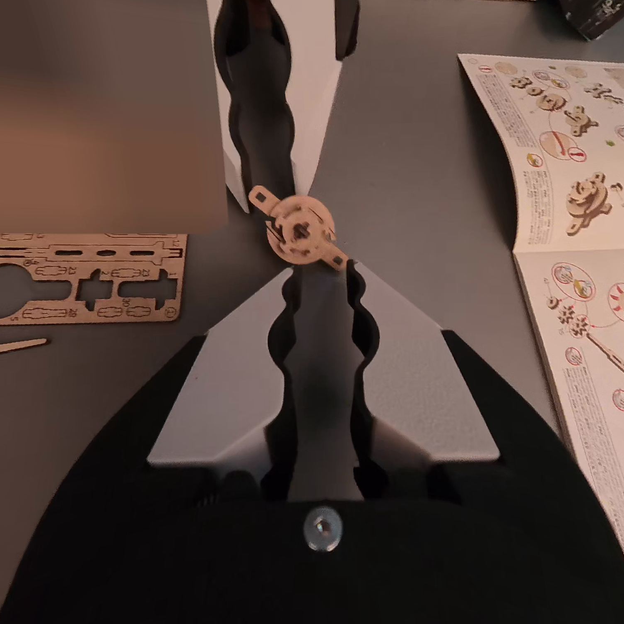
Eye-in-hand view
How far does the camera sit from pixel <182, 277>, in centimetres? 15.5 centimetres
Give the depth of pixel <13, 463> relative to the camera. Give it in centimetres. 13.4 centimetres
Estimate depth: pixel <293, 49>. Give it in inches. 5.0 inches
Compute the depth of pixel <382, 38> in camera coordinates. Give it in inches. 8.3 inches
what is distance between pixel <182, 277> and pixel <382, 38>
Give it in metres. 0.204 metres
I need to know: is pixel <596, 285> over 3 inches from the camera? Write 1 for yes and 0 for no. 1
